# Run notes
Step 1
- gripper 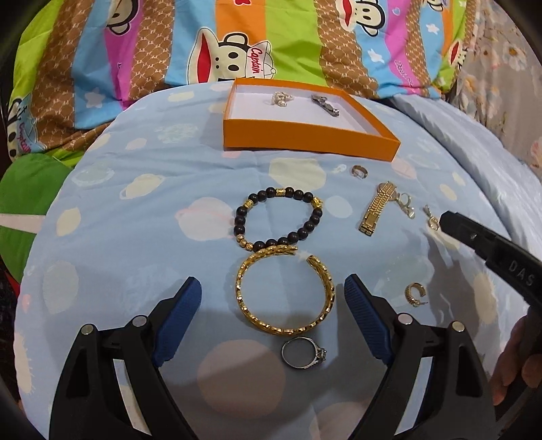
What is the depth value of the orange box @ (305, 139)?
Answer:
Roughly 202 millimeters.
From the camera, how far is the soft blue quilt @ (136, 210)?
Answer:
Looks like 146 millimeters.
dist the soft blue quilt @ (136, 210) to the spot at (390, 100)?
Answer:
Somewhere around 639 millimeters.
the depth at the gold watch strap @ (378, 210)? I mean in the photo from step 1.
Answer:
168 millimeters from the camera.
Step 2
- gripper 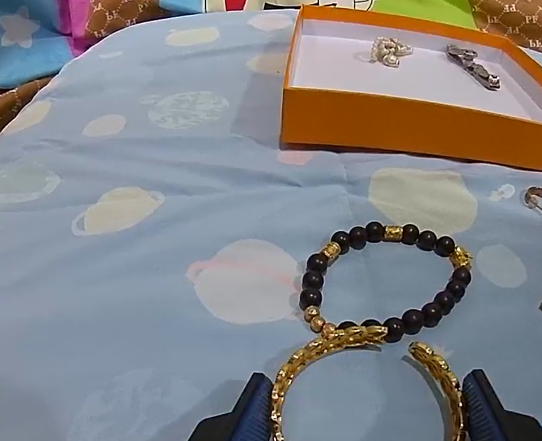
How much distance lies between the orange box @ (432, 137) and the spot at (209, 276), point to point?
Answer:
Approximately 136 millimeters.
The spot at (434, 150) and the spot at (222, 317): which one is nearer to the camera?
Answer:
The spot at (222, 317), by the look of it.
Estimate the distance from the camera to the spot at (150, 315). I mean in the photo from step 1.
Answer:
The camera is 72 millimeters from the spot at (150, 315).
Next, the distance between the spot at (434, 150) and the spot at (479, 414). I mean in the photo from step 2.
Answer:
~159 millimeters
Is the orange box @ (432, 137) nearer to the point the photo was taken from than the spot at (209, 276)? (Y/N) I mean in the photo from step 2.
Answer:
N
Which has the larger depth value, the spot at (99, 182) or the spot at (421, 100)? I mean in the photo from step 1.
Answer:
The spot at (421, 100) is farther.
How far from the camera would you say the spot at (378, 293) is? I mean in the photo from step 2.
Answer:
It's roughly 151 millimeters from the lens.
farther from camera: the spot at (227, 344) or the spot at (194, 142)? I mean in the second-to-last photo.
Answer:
The farther one is the spot at (194, 142).
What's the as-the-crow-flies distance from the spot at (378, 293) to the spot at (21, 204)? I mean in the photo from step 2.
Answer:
My estimate is 189 millimeters.
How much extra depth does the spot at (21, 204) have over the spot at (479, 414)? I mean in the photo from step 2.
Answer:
My estimate is 114 millimeters.
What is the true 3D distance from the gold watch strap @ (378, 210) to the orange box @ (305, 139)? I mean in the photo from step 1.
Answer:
Roughly 101 millimeters.
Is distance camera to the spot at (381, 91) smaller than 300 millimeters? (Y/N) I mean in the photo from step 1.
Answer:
N
